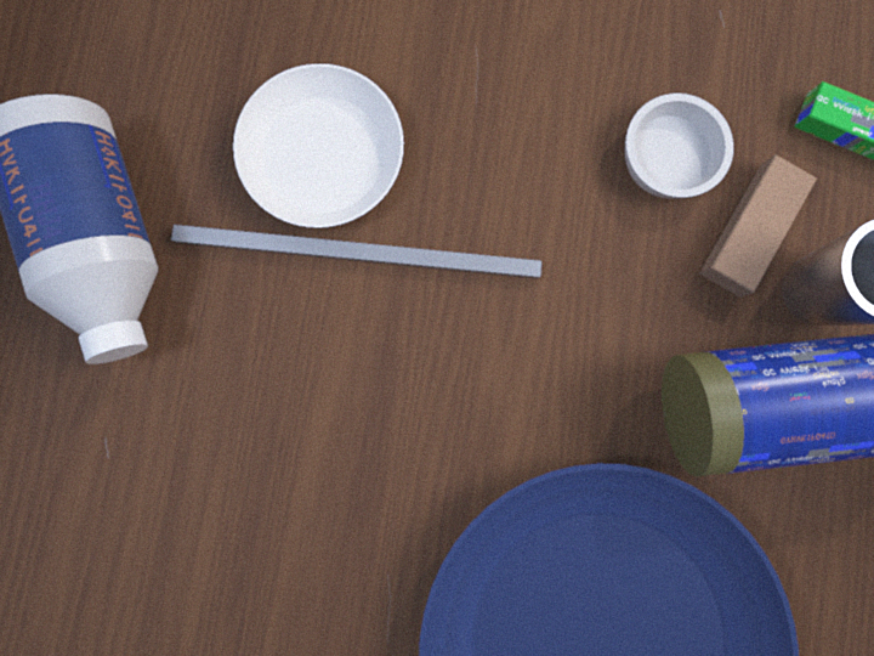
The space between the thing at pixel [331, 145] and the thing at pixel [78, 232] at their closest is 57 mm.
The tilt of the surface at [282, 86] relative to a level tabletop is 54 deg.
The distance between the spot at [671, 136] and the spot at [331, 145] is 203 mm.
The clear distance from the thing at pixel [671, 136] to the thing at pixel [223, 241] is 73 mm.
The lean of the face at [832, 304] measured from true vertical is 4 deg.
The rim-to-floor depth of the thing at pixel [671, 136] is 13 mm.
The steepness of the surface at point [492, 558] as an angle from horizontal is 31 deg.
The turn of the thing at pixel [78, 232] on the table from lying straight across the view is 70 deg.
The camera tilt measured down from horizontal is 84 deg.
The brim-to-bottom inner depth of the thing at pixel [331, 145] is 15 mm.
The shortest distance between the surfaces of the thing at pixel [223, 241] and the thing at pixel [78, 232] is 13 mm.
